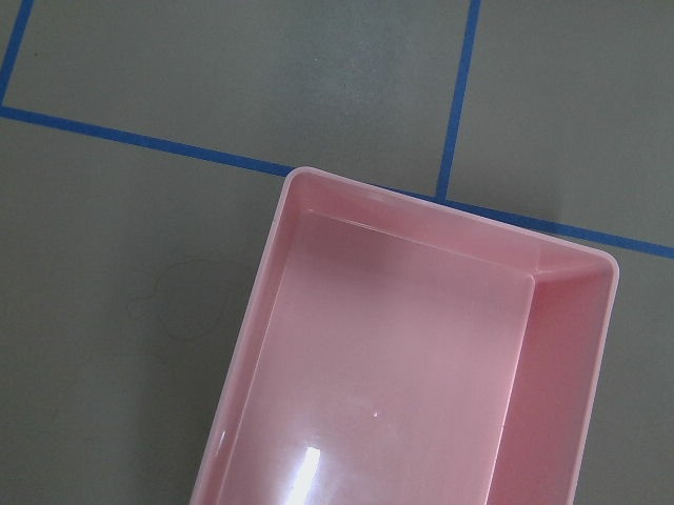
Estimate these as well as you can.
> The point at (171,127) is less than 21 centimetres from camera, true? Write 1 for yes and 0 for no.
0
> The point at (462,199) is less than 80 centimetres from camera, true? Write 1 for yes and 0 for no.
1
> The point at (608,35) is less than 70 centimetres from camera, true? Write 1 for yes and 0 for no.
1
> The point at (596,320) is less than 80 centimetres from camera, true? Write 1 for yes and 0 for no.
1
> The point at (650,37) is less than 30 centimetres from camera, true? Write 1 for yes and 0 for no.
0
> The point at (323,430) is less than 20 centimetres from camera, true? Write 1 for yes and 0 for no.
0
